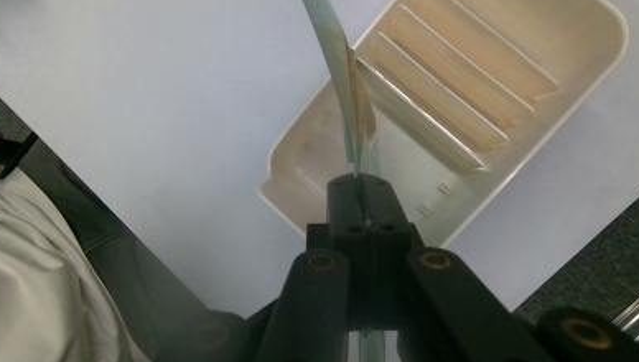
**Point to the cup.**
I can't tell, because I don't see any cup.

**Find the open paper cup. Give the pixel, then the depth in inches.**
I don't see any open paper cup in this image.

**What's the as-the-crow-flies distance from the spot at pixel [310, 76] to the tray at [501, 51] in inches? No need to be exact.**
6 inches

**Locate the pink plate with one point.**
I'd need a view that shows the pink plate, and this one doesn't.

